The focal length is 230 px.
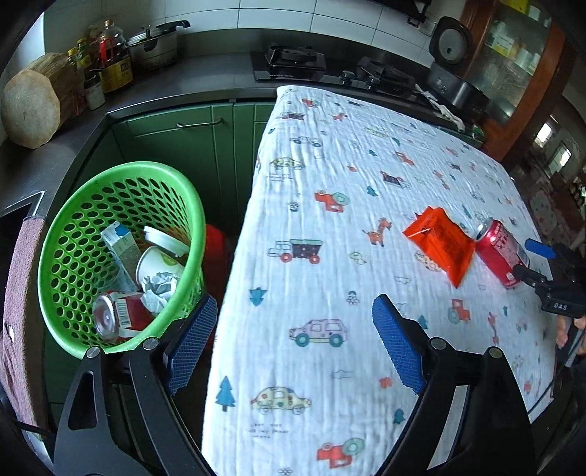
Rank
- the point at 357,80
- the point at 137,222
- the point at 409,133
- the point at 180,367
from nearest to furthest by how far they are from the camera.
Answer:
1. the point at 180,367
2. the point at 137,222
3. the point at 409,133
4. the point at 357,80

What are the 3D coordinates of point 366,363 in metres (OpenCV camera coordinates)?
(0.068, 0.121, 0.184)

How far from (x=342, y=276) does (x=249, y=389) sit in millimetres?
145

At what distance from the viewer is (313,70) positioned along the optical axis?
0.65 m

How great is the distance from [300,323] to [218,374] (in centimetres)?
8.9

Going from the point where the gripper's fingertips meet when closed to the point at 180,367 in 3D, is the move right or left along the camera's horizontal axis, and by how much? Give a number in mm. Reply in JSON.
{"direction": "left", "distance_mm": 43}

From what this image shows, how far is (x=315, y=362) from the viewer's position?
18.0 cm

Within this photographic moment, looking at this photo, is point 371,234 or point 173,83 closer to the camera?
point 371,234

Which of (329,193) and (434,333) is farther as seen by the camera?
(329,193)

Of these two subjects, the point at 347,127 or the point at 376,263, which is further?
the point at 347,127

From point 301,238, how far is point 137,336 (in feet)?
0.65

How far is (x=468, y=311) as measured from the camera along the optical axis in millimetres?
224

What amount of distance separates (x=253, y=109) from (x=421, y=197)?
486 mm

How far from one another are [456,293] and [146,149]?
810 millimetres

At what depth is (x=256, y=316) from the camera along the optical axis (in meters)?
0.20

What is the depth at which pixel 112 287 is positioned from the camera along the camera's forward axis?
0.31 m

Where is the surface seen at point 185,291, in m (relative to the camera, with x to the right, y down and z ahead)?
(-0.098, 0.049, 0.183)

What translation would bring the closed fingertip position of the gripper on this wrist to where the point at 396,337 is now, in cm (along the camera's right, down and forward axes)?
(4.3, 0.8, -4.8)

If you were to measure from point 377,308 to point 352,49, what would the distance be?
47.30 inches

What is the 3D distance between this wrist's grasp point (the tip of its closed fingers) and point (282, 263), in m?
0.10

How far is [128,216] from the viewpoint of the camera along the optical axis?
312 millimetres

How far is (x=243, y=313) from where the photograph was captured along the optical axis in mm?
195

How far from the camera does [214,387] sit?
156 millimetres

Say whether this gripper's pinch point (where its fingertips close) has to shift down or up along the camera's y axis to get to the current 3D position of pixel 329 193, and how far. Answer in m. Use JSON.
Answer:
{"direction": "up", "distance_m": 0.090}

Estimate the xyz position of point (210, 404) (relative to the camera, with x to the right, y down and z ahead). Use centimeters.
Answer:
(-7.3, 14.6, 14.6)

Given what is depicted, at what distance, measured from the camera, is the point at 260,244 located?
23.6 cm

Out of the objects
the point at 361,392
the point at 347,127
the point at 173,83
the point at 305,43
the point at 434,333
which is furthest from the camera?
the point at 305,43
